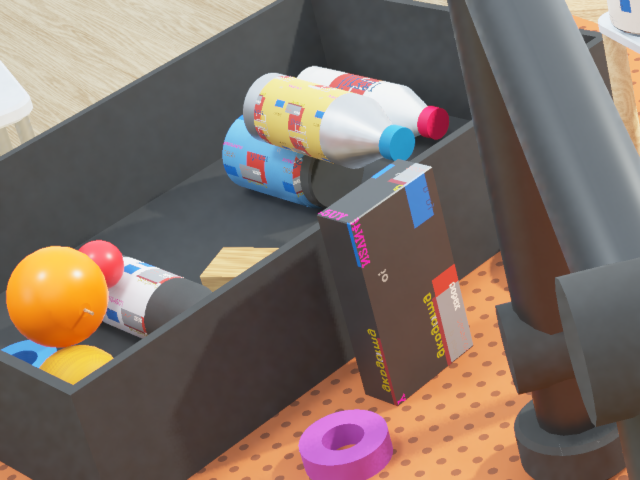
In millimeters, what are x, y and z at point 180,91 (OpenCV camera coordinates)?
(-136, -145, 1744)

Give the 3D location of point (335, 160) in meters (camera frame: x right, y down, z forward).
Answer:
(0.013, -0.068, 1.529)

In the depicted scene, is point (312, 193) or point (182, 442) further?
point (312, 193)

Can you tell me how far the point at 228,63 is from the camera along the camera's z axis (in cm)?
177.7

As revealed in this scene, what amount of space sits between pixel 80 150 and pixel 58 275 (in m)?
0.34

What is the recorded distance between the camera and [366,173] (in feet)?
5.55

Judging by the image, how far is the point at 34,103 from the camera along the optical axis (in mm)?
4312

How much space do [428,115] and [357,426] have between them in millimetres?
450

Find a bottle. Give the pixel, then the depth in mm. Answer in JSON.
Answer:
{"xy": [323, 122], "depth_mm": 1521}

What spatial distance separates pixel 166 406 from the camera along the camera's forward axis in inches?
51.24

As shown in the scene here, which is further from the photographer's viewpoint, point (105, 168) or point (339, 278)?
point (105, 168)

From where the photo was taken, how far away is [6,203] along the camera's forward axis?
163.8cm

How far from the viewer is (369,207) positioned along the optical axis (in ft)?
4.22

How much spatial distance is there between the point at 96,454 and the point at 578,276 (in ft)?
2.07

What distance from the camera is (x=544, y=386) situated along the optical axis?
46.85 inches

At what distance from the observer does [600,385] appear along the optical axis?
0.69 m

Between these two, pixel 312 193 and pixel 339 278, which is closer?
pixel 339 278

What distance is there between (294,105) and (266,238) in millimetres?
141
